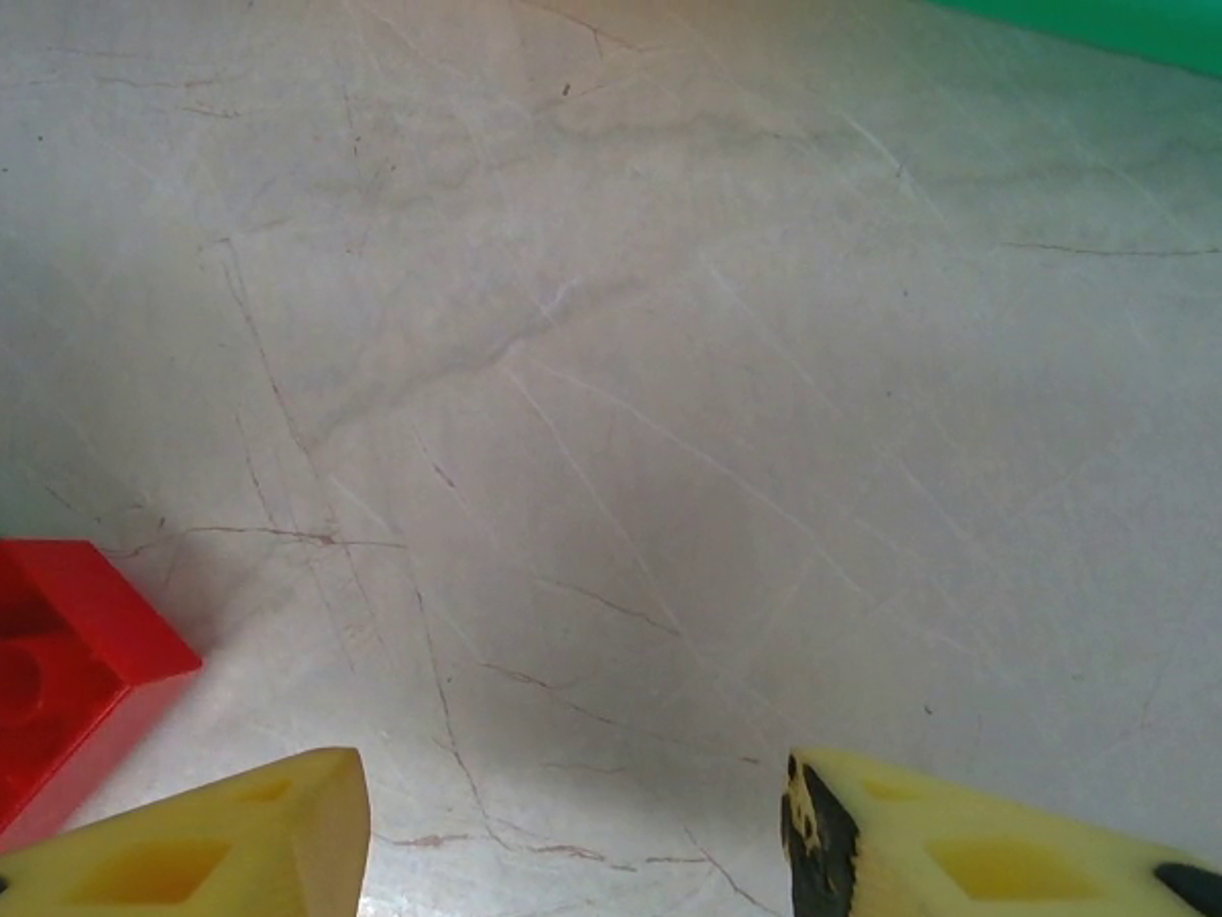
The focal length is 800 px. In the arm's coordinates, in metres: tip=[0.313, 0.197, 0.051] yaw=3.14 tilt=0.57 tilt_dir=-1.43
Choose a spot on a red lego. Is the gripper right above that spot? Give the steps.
Red lego: pixel (78, 665)
Going straight down, the gripper lands at: (594, 729)
Gap right in the picture ~ -0.076 m
Gap up in the picture ~ 0.013 m
Picture right, in the arm's axes = (cos(yaw), sin(yaw)) = (cos(3.14), sin(3.14)) = (-1.000, 0.002)
Picture up, in the arm's axes = (-sin(yaw), cos(yaw)) = (-0.002, -1.000)
Move = gap right * picture right + gap up * picture up = -0.076 * (-1.000, 0.002) + 0.013 * (-0.002, -1.000) = (0.076, -0.013) m
Target = tip + move = (0.313, 0.197) + (0.076, -0.013) = (0.389, 0.184) m
Length of the move = sqrt(0.076**2 + (-0.013)**2) = 0.077 m
Lined up (within 0.02 m)? 0.077 >= 0.02, so no
